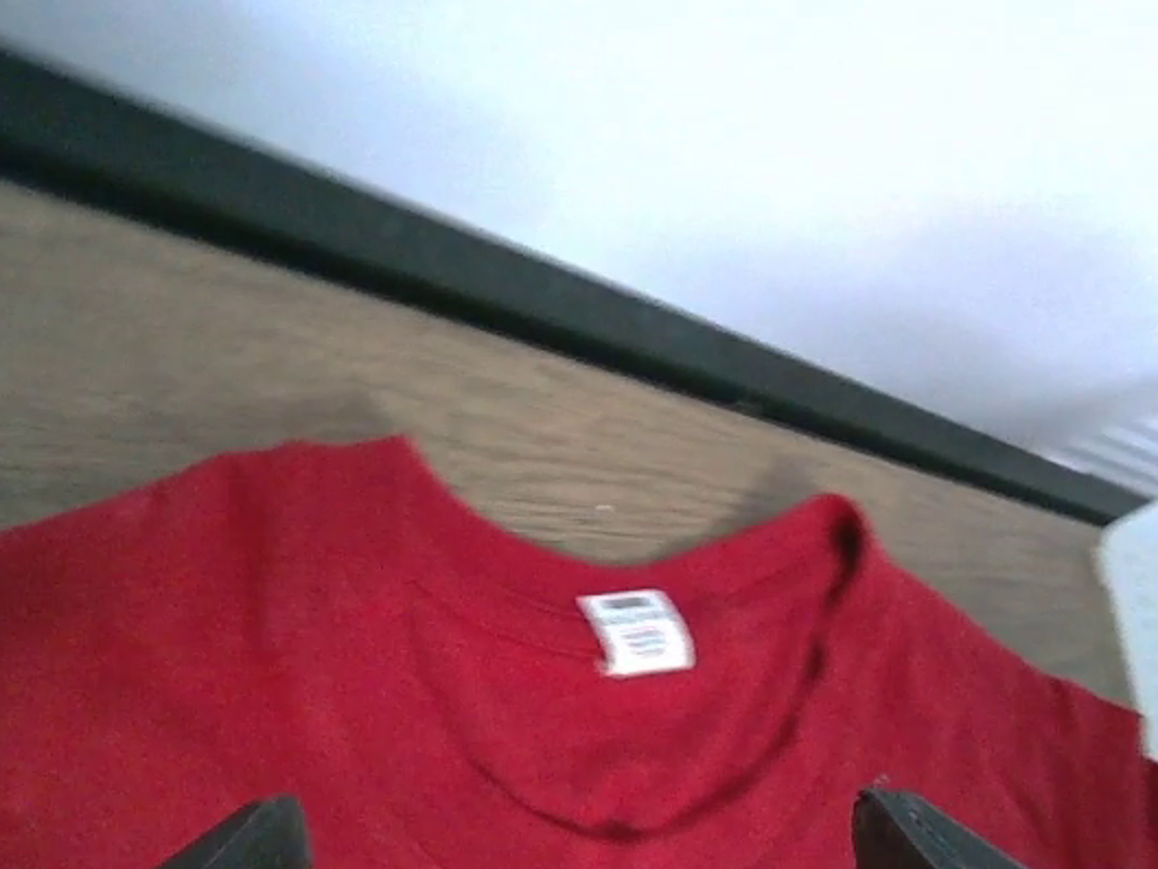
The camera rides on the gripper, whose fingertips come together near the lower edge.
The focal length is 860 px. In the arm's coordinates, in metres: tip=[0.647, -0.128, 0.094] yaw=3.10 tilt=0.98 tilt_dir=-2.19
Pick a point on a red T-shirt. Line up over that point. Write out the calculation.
Red T-shirt: at (570, 854)
Going straight down, the gripper lands at: (307, 840)
Offset right in the picture ~ 0.059 m
Offset up in the picture ~ -0.004 m
Picture right, in the arm's axes = (cos(yaw), sin(yaw)) = (cos(3.10), sin(3.10)) = (-0.999, 0.042)
Picture up, in the arm's axes = (-sin(yaw), cos(yaw)) = (-0.042, -0.999)
Move = offset right * picture right + offset up * picture up = 0.059 * (-0.999, 0.042) + (-0.004) * (-0.042, -0.999) = (-0.059, 0.006) m
Goal = tip + move = (0.647, -0.128) + (-0.059, 0.006) = (0.588, -0.122) m
Distance to move = sqrt((-0.059)**2 + 0.006**2) = 0.059 m
Lined up already (within 0.02 m)? 0.059 >= 0.02, so no
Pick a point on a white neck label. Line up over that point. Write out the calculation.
White neck label: at (642, 633)
Going straight down, the gripper lands at: (307, 840)
Offset right in the picture ~ 0.080 m
Offset up in the picture ~ 0.047 m
Picture right, in the arm's axes = (cos(yaw), sin(yaw)) = (cos(3.10), sin(3.10)) = (-0.999, 0.042)
Picture up, in the arm's axes = (-sin(yaw), cos(yaw)) = (-0.042, -0.999)
Move = offset right * picture right + offset up * picture up = 0.080 * (-0.999, 0.042) + 0.047 * (-0.042, -0.999) = (-0.082, -0.044) m
Goal = tip + move = (0.647, -0.128) + (-0.082, -0.044) = (0.565, -0.172) m
Distance to move = sqrt((-0.082)**2 + (-0.044)**2) = 0.093 m
Lined up already (within 0.02 m)? 0.093 >= 0.02, so no
